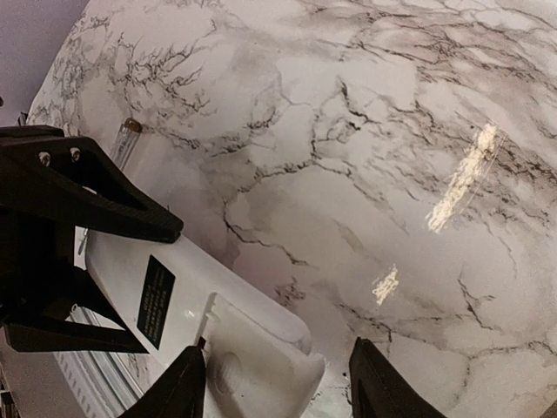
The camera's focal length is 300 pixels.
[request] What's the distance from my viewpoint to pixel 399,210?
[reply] around 12.6 centimetres
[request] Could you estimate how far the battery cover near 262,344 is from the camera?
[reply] around 7.9 centimetres
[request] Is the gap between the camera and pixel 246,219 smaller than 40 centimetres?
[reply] yep
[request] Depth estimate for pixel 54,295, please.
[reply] around 12.5 centimetres
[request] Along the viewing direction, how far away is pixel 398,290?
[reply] around 12.2 centimetres
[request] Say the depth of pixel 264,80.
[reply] around 16.9 centimetres
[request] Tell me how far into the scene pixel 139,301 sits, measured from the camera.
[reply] around 11.3 centimetres
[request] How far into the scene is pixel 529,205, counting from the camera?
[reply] around 9.8 centimetres
